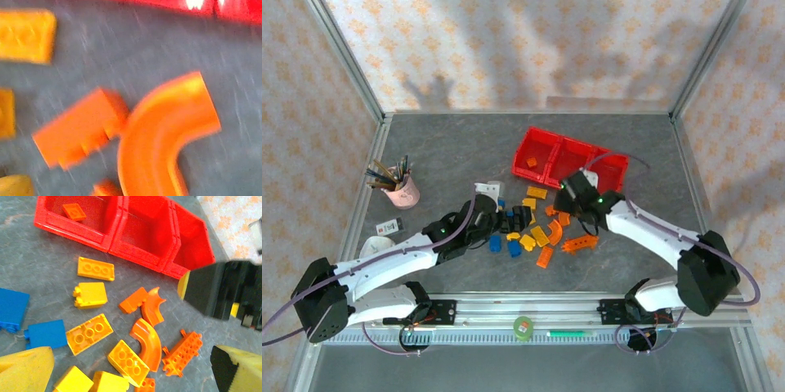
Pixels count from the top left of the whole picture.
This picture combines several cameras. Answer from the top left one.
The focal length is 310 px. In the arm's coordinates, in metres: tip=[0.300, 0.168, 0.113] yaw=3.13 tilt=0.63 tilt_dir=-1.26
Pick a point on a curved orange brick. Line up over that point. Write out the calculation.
Curved orange brick: pixel (157, 148)
Going straight down, the gripper lands at: (193, 154)
Gap right in the image ≈ -0.018 m
Gap up in the image ≈ 0.005 m
Image right, in the arm's axes = (cos(yaw), sin(yaw)) = (cos(3.13), sin(3.13)) = (-1.000, 0.012)
Image up, in the arm's axes = (-sin(yaw), cos(yaw)) = (-0.012, -1.000)
Move = gap right · image right + gap up · image up = -0.018 · (-1.000, 0.012) + 0.005 · (-0.012, -1.000) = (0.018, -0.005) m
New position = tip + move = (0.300, 0.168) + (0.018, -0.005) = (0.318, 0.163) m
Distance to move = √(0.018² + (-0.005)²) = 0.019 m
Already lined up (within 0.02 m)? 0.019 < 0.02, so yes
